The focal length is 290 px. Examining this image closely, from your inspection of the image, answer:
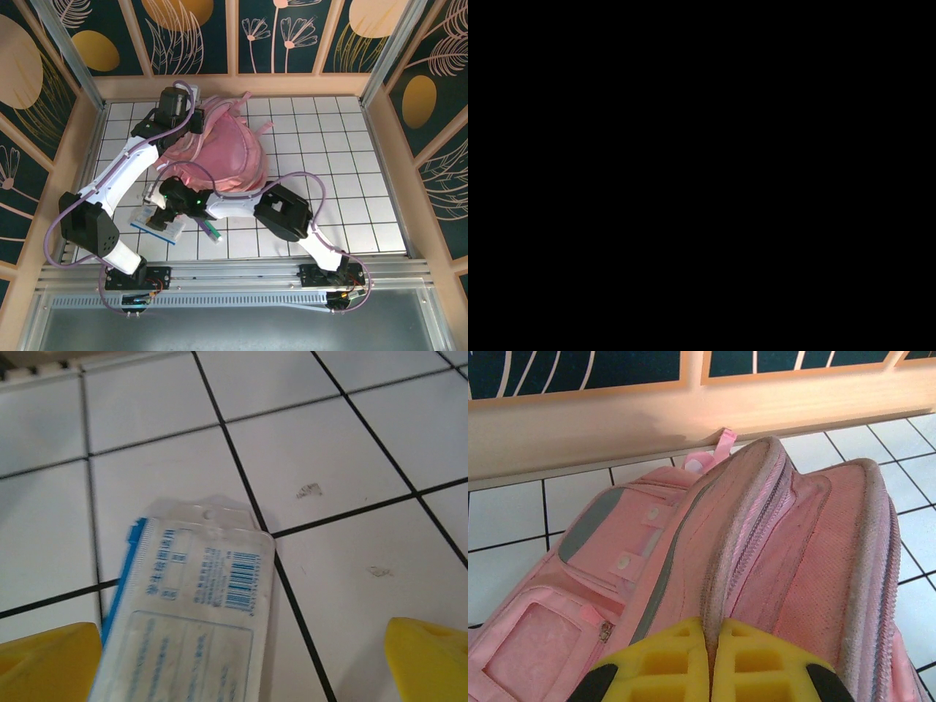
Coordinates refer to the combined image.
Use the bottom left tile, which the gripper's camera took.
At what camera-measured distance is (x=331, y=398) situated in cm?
22.5

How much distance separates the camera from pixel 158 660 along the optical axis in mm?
142

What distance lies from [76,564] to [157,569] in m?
0.048

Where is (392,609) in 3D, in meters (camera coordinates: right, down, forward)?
(0.083, 0.042, 0.149)

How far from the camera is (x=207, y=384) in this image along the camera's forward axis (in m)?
0.239

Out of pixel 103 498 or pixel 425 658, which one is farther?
pixel 103 498

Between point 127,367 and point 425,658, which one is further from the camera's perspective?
point 127,367

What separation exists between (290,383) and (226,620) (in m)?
0.194

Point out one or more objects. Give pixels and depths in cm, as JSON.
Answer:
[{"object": "packet", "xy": [197, 621], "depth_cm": 15.0}]

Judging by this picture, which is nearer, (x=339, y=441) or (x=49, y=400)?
(x=339, y=441)

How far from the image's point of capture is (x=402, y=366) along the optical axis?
0.240m

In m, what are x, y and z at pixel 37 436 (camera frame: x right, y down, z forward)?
(-0.149, -0.070, 0.217)

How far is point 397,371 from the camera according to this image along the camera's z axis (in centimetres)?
23.7

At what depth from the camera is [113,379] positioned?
0.808 ft

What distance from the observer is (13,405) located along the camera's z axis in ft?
0.772

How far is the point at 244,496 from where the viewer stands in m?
0.186

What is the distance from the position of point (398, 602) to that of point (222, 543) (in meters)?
0.100
